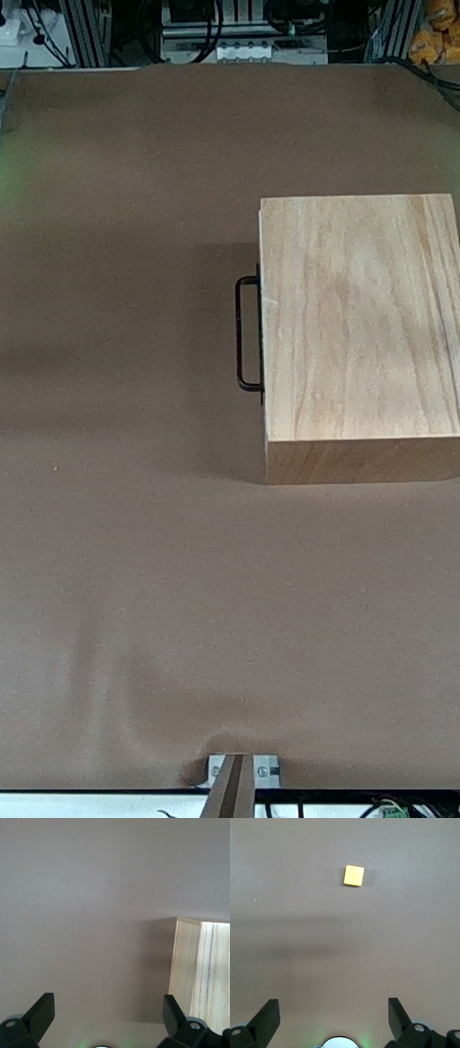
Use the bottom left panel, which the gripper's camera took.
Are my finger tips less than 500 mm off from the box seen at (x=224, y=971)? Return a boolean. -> True
